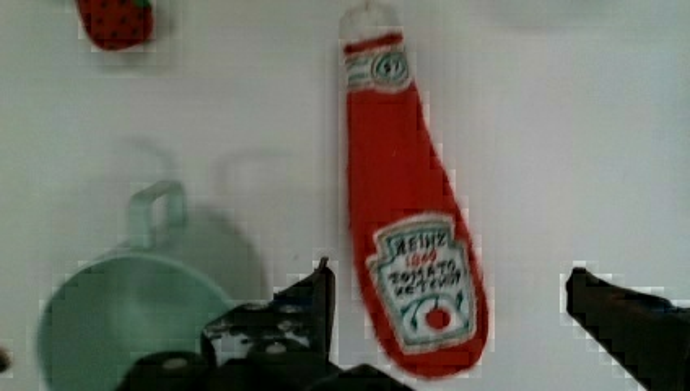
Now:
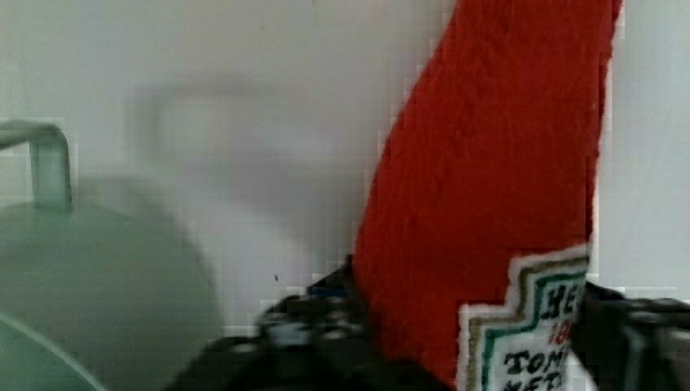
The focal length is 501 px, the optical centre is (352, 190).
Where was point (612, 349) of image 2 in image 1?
on the gripper
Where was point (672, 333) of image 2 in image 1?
on the gripper
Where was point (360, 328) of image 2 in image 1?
on the gripper
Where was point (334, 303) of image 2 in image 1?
on the gripper
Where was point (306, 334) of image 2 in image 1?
on the gripper
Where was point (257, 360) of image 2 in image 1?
on the gripper
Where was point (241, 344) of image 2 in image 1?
on the gripper
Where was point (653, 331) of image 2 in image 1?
on the gripper
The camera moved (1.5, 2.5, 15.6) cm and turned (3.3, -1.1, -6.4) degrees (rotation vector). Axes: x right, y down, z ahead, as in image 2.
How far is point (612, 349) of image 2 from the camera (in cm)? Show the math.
In image 1: it moves with the camera, so can't triangulate
Estimated depth ≈ 12.8 cm
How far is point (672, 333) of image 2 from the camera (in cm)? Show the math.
In image 1: it moves with the camera, so can't triangulate
Estimated depth ≈ 11.2 cm
